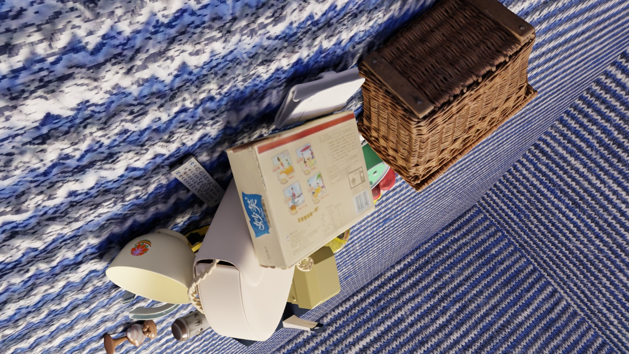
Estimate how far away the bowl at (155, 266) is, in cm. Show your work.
Opposite edges: (105, 271), (193, 271)
True size ≈ 11.7 cm
Size in the image = 193 − 105 = 88 px
Focal length ≈ 450 px
Distance = focal length × true size / size in the image = 450 × 11.7 / 88 = 59.8 cm
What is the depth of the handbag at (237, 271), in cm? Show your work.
Opposite edges: (232, 179), (231, 337)
True size ≈ 22.5 cm
Size in the image = √((232 − 231)² + (337 − 179)²) = 158 px
Distance = focal length × true size / size in the image = 450 × 22.5 / 158 = 64.1 cm
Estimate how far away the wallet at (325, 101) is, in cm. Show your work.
Opposite edges: (280, 107), (364, 81)
True size ≈ 11.5 cm
Size in the image = √((364 − 280)² + (107 − 81)²) = 88 px
Distance = focal length × true size / size in the image = 450 × 11.5 / 88 = 58.8 cm
